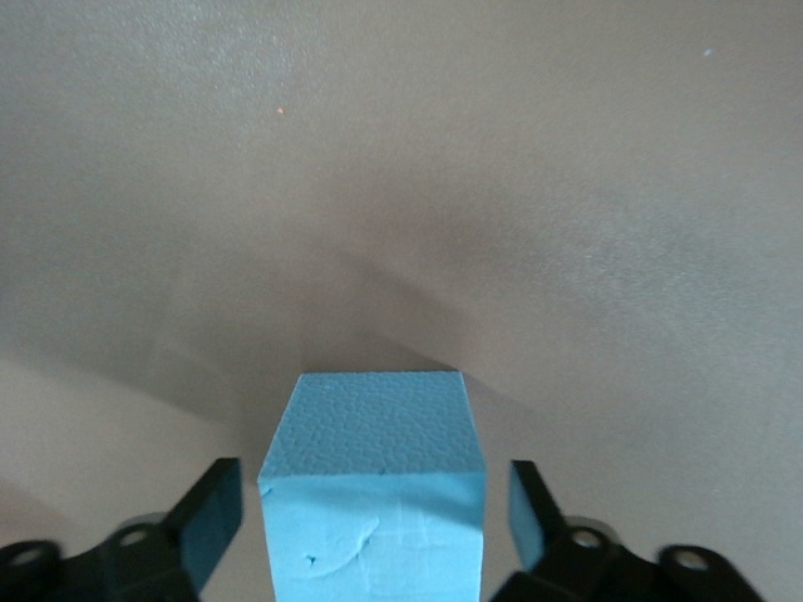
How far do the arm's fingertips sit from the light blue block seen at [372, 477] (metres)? It's 0.042 m.
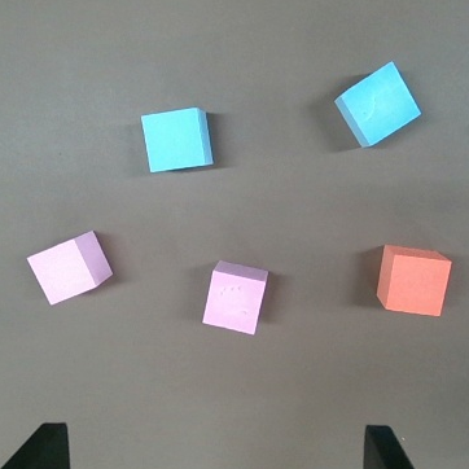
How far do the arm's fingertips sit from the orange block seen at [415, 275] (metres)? It's 0.418 m.
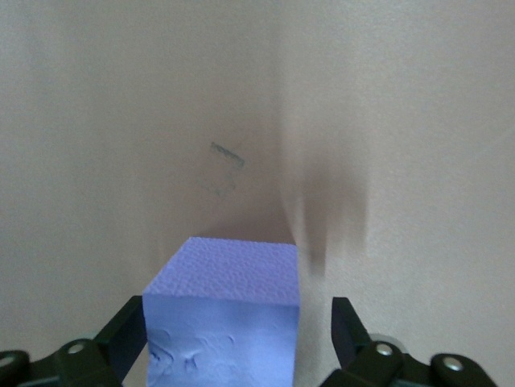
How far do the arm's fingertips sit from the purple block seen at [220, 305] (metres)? It's 0.056 m.
